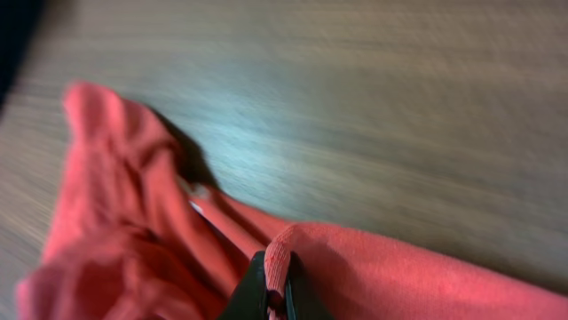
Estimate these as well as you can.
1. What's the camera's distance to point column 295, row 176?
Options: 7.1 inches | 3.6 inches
7.1 inches
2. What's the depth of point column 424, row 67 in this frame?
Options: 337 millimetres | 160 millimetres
160 millimetres
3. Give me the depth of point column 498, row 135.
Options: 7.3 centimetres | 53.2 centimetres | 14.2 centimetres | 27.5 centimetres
14.2 centimetres
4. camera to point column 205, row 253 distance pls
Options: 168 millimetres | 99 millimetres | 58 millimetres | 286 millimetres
168 millimetres
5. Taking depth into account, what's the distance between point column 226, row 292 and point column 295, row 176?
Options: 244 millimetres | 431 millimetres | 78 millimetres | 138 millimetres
78 millimetres
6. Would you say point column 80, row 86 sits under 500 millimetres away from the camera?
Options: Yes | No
Yes
